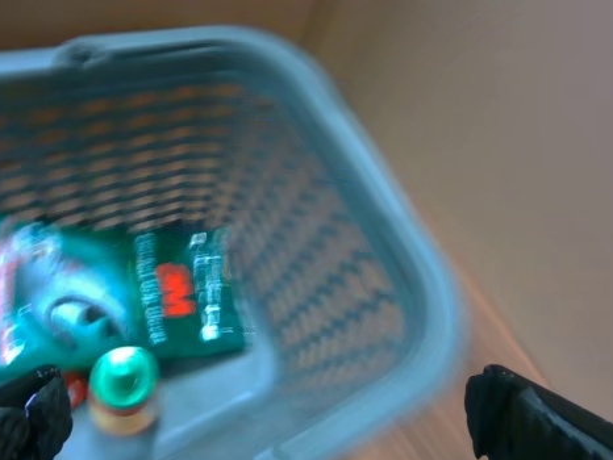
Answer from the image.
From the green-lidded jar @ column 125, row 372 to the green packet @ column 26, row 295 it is 0.103 metres.
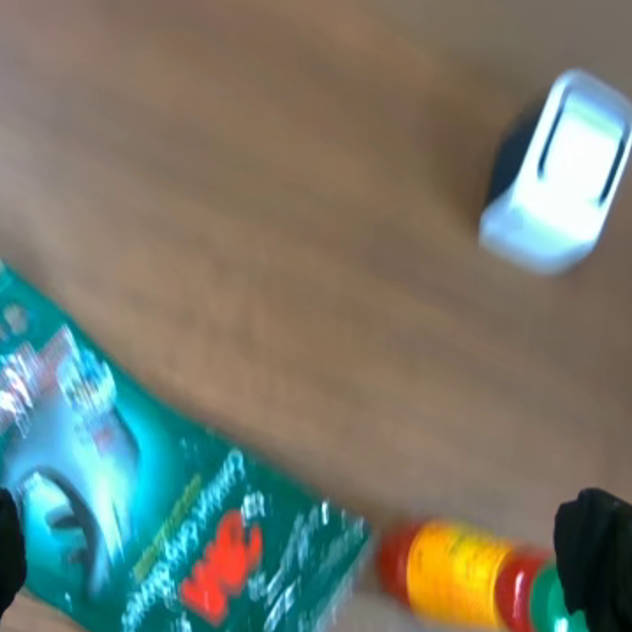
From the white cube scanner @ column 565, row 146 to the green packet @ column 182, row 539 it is 0.404 metres.
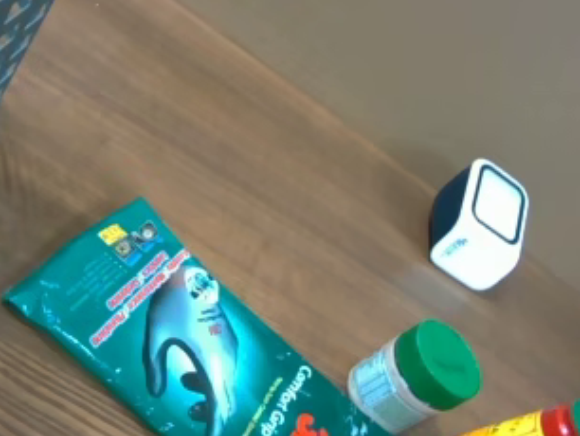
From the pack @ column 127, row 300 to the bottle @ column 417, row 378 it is 0.215 metres.
